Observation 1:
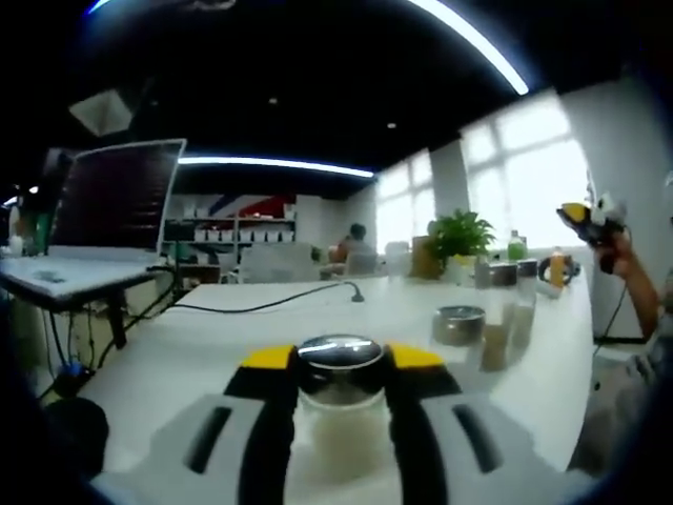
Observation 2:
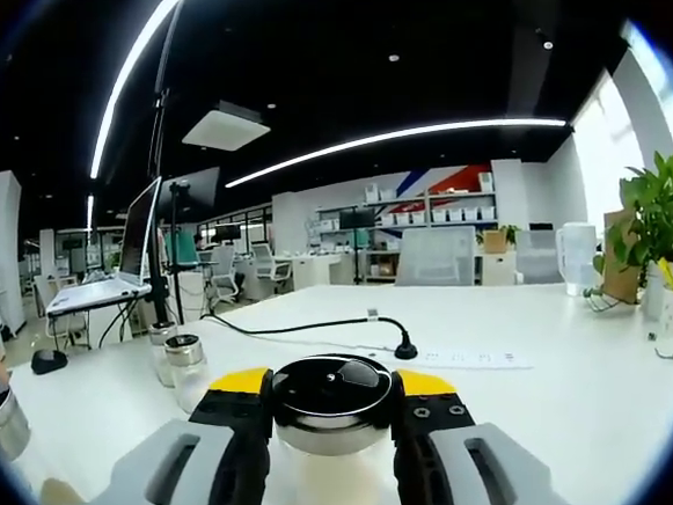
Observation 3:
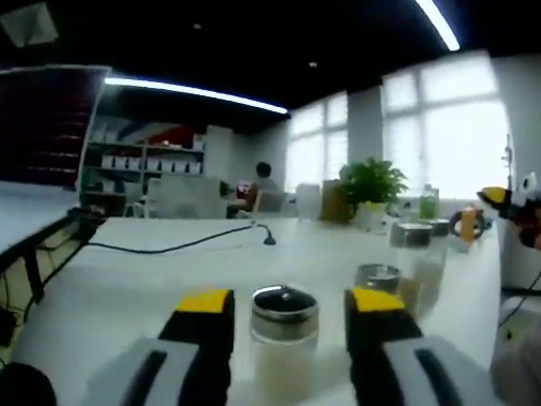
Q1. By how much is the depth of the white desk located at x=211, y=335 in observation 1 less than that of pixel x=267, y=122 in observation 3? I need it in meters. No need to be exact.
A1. 5.4 metres

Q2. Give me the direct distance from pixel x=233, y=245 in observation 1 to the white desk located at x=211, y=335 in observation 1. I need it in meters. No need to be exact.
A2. 5.1 metres

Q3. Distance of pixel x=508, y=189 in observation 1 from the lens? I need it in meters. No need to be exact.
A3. 2.0 metres

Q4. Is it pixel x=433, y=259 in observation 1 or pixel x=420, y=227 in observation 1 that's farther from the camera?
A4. pixel x=420, y=227 in observation 1

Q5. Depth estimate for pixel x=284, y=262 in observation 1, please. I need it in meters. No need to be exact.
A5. 1.5 metres

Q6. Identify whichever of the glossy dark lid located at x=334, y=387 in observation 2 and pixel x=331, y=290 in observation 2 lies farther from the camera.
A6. pixel x=331, y=290 in observation 2

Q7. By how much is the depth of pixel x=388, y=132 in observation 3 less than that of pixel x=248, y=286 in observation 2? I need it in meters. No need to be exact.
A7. 1.2 metres

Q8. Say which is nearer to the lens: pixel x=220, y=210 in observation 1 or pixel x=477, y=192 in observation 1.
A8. pixel x=477, y=192 in observation 1

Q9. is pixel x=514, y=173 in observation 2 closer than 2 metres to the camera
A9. nope

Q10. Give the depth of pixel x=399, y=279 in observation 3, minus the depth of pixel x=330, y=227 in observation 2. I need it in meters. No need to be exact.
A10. -5.1 metres

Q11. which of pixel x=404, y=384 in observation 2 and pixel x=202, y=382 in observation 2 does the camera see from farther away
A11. pixel x=202, y=382 in observation 2

